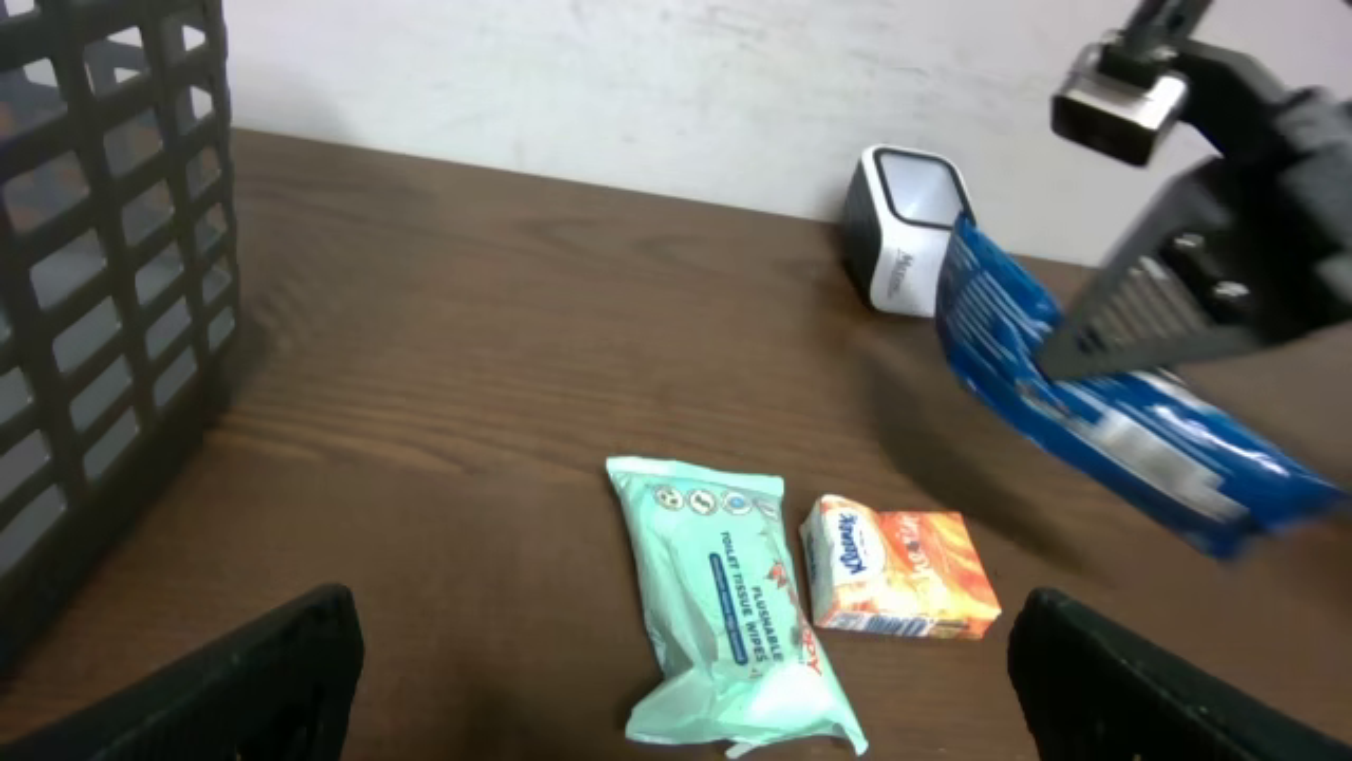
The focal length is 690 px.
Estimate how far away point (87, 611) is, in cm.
23.3
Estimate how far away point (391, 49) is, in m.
0.52
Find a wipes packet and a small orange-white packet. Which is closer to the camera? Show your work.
Wipes packet: pixel (748, 690), depth ~ 23.0 cm
Small orange-white packet: pixel (898, 582), depth ~ 27.6 cm
Compare the depths: 23.0 < 27.6
Closer to the camera: wipes packet
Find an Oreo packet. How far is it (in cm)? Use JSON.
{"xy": [1162, 447], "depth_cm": 23.3}
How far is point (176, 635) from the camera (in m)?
0.23
